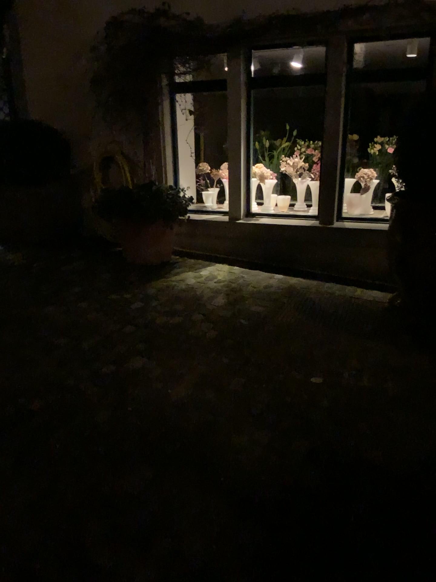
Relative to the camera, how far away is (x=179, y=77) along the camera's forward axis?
3.89m

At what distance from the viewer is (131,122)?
427 cm

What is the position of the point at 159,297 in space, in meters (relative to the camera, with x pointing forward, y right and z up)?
(3.49, -0.42, -0.10)

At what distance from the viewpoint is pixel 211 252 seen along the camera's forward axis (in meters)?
4.43

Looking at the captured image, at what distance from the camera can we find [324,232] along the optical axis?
13.3 ft

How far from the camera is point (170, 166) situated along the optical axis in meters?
4.48

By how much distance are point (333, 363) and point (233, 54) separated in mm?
2664

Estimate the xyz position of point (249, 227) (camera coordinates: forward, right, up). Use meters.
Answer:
(4.30, 0.29, 0.51)

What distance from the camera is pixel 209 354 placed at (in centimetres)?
271

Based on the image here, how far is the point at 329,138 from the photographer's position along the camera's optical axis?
3.86 m

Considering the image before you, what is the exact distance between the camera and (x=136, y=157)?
14.9 feet

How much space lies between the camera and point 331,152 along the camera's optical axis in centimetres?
388

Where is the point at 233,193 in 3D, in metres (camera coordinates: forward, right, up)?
(4.32, 0.15, 0.82)

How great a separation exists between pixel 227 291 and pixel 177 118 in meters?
1.51
